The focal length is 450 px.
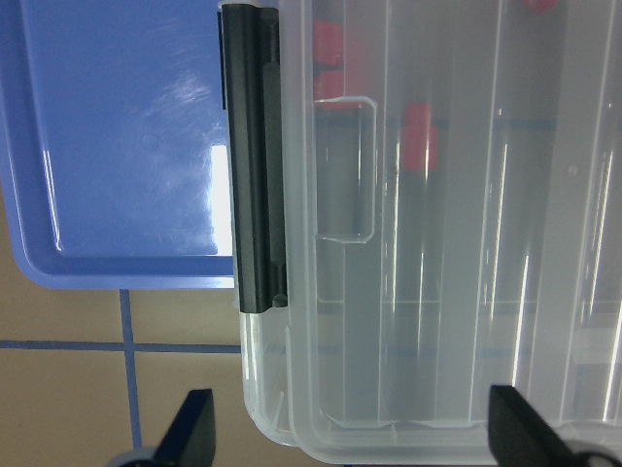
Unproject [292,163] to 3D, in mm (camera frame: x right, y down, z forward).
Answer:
(-12, -41, 260)

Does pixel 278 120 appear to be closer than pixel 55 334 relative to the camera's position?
Yes

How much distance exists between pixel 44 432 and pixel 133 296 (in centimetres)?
20.5

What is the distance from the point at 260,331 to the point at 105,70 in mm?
291

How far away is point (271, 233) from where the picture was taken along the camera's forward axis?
272 millimetres

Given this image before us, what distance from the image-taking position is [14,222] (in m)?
0.419

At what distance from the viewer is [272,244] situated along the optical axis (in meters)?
0.274

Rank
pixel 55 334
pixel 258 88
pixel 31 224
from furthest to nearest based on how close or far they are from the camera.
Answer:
pixel 55 334 > pixel 31 224 > pixel 258 88

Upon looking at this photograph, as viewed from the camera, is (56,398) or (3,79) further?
(56,398)

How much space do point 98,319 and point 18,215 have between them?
0.130 metres

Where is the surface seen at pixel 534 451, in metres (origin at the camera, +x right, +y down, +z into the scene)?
(0.056, 0.055, 0.114)

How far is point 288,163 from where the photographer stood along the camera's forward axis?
0.261 m

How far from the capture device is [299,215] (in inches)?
10.48

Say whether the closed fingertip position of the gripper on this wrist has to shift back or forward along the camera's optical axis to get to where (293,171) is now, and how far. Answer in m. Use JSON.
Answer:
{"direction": "forward", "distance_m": 0.101}

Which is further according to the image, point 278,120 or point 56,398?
point 56,398

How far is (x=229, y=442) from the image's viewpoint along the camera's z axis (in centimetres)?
50.8

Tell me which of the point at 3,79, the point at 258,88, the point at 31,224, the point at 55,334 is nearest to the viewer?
the point at 258,88

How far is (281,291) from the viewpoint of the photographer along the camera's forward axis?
0.924 feet

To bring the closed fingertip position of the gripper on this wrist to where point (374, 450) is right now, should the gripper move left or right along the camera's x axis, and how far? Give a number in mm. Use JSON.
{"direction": "right", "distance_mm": 28}

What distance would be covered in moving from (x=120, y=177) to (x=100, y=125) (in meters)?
0.050

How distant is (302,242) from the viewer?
0.270m

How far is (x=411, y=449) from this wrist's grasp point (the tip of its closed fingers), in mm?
169

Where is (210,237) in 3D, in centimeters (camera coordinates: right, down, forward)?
(-10.2, 0.3, 44.7)

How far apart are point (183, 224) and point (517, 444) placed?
37.7 centimetres

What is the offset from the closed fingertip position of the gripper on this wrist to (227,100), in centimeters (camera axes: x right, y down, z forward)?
(-6.0, -13.2, 9.0)

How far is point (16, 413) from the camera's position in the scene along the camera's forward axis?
0.504 metres

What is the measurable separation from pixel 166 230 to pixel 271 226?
21.2cm
